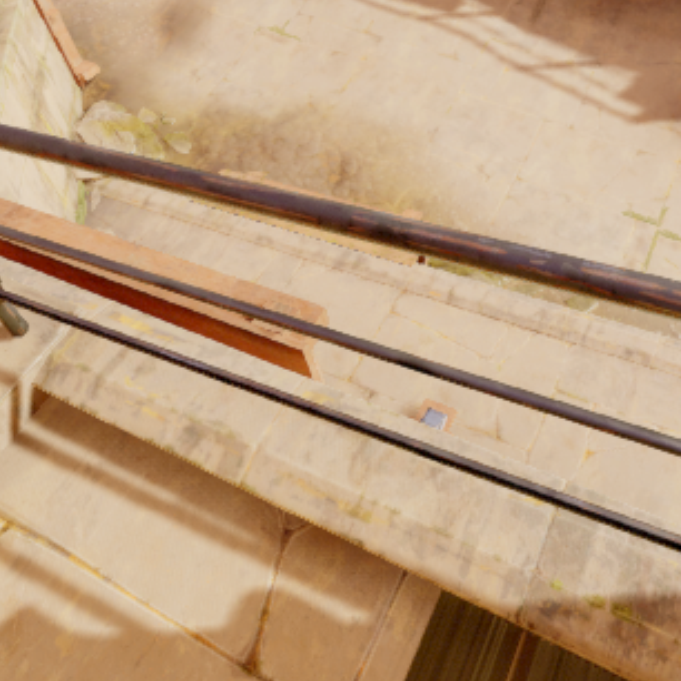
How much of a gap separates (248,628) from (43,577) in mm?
578

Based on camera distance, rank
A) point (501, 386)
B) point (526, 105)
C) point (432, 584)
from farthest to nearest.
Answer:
1. point (526, 105)
2. point (432, 584)
3. point (501, 386)

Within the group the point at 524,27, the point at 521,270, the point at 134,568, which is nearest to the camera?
the point at 521,270

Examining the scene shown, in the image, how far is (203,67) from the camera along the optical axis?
949cm

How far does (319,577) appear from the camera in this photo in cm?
184

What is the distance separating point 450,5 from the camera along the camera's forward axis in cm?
953

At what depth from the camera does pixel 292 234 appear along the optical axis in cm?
730

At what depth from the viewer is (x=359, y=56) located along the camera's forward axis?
9254 millimetres

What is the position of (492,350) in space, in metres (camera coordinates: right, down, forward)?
(1.32, 0.05, 6.15)

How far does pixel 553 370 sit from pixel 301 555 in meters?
4.48

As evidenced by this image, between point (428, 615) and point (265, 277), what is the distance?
5.57 meters

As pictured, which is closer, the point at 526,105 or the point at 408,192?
the point at 408,192

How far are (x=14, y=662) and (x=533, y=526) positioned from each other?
4.20 ft

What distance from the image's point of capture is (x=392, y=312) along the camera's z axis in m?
6.56

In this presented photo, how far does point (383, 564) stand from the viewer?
183 centimetres

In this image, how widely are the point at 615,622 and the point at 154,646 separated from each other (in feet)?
3.45

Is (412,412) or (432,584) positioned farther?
(412,412)

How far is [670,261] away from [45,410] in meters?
6.92

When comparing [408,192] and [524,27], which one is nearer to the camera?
[408,192]

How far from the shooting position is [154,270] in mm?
2470

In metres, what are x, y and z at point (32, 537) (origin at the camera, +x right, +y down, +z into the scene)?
(-0.83, 0.51, 2.04)

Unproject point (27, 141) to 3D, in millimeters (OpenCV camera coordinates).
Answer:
(-547, -356, 1231)

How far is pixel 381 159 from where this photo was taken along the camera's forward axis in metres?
8.34
